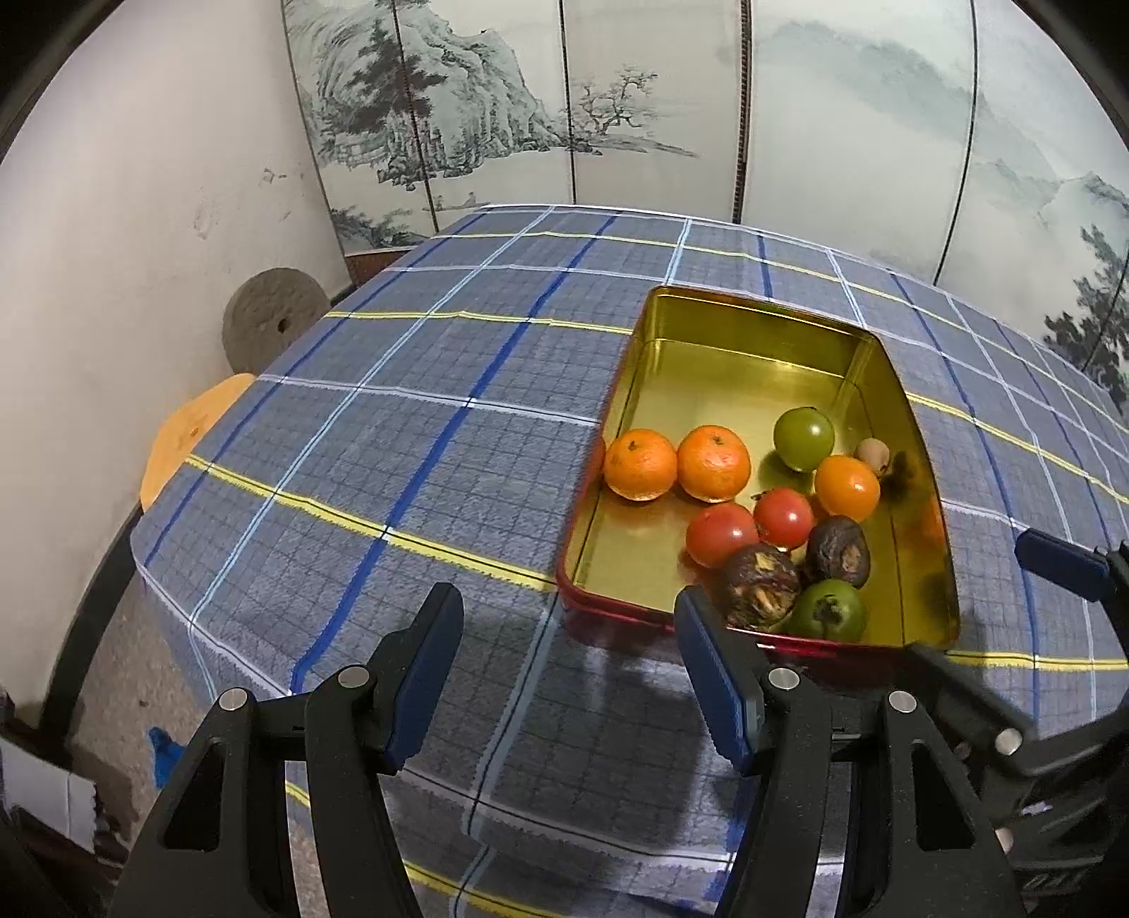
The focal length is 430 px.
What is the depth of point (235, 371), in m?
1.150
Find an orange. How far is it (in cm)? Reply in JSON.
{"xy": [715, 467], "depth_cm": 20.3}
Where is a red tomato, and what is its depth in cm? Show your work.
Position in the image: (719, 530)
Edge pixels: (689, 554), (750, 511)
Apparent size = sqrt((750 - 689)**2 + (554 - 511)**2) = 75 px
True size ~ 3.4 cm
Distance = focal length * true size / apparent size = 430 * 3.4 / 75 = 19.5 cm
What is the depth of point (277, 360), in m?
0.360
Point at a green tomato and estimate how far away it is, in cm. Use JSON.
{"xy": [801, 435], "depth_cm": 20.9}
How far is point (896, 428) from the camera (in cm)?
20.8
